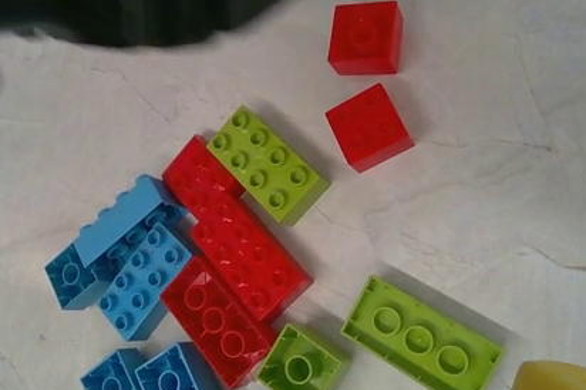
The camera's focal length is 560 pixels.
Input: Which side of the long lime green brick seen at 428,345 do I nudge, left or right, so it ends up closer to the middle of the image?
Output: right
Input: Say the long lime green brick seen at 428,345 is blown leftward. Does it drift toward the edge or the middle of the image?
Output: the middle
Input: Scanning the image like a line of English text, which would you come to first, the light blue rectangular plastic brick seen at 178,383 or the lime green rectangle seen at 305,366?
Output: the light blue rectangular plastic brick
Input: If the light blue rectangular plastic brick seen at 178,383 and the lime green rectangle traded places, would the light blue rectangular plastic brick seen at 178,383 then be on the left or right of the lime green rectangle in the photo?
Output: right
